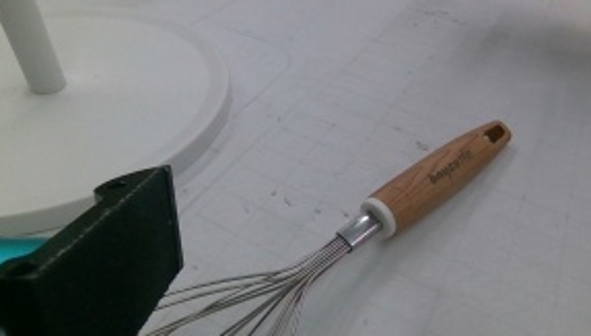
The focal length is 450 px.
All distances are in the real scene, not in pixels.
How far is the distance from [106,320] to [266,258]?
0.136 meters

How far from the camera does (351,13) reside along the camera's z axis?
396 millimetres

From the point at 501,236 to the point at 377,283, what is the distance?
2.84 inches

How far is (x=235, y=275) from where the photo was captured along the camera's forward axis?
20.1cm

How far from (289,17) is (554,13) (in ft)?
0.881

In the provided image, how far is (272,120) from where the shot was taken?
280 millimetres

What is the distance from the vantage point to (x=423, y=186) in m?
0.210

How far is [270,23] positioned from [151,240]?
0.317m

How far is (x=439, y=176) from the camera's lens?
217mm

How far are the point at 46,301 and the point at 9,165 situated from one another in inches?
7.99

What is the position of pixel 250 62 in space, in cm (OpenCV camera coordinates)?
(-3.2, -7.6, 32.9)

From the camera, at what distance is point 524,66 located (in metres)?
0.340

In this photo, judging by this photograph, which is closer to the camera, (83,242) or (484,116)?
(83,242)

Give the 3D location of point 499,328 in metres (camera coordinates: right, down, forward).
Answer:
(0.086, 0.068, 0.181)

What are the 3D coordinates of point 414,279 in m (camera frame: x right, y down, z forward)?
(0.054, 0.051, 0.199)

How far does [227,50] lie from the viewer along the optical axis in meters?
0.340

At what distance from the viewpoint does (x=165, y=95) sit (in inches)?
10.99

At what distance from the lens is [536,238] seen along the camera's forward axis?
0.216m

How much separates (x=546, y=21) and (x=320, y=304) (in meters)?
0.374

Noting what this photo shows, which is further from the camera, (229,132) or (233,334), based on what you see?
(229,132)

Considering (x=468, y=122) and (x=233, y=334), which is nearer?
(x=233, y=334)

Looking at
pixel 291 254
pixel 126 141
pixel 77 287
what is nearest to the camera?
pixel 77 287

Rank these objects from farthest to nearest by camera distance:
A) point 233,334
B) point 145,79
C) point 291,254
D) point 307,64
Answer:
point 307,64, point 145,79, point 291,254, point 233,334
